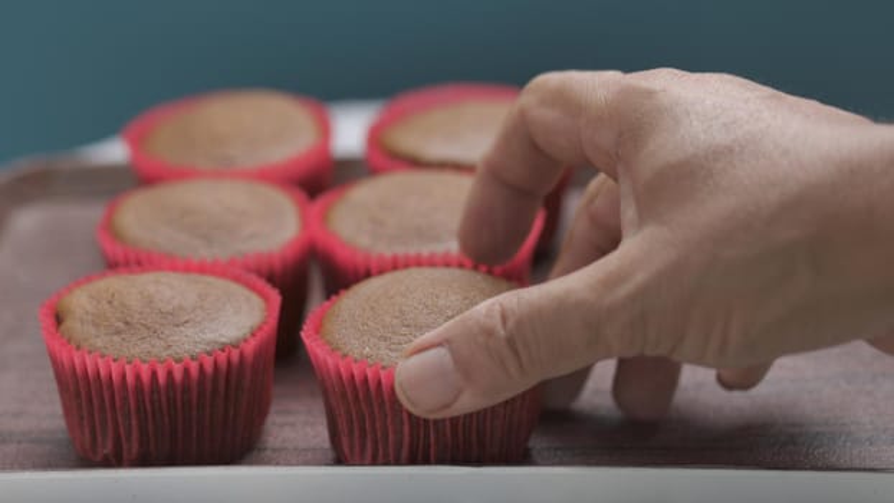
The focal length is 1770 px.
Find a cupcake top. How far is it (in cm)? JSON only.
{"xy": [158, 315], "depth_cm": 50.4}
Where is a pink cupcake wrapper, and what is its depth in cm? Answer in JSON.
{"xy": [164, 391], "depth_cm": 49.1}
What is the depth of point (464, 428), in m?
0.484
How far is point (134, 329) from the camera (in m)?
0.499
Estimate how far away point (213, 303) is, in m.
0.515
